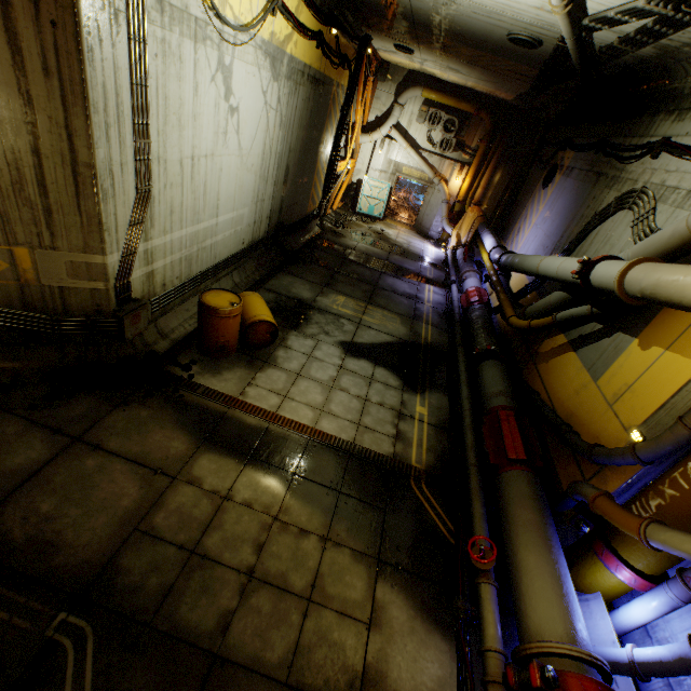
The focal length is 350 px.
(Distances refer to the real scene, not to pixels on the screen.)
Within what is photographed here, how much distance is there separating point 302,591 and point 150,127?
6532 millimetres

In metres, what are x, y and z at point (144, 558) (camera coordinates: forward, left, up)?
(3.95, 2.30, -2.43)

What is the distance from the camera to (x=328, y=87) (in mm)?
11258

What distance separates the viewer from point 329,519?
491cm

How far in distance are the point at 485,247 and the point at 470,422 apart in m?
9.24

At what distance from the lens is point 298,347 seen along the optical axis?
26.4ft

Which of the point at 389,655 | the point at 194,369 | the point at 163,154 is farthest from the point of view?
the point at 194,369

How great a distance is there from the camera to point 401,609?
167 inches

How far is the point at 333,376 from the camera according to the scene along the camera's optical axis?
297 inches

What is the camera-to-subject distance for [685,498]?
3875 millimetres

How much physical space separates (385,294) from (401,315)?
1386mm

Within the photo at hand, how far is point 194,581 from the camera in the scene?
3.90 metres

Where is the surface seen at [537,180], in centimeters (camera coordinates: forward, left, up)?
(1366, -757, 651)

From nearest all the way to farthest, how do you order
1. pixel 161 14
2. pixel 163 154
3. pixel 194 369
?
pixel 161 14 < pixel 163 154 < pixel 194 369

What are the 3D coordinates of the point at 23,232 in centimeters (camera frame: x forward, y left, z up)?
(452, 422, 148)

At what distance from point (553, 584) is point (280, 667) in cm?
330

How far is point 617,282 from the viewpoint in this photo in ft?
15.4

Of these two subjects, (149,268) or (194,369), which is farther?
(194,369)

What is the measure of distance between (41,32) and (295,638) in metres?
6.91

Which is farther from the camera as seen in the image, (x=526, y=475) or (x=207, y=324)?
(x=207, y=324)

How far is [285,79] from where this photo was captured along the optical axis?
27.2ft

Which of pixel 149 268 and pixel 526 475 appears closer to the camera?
pixel 526 475

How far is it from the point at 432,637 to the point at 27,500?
5.06 m
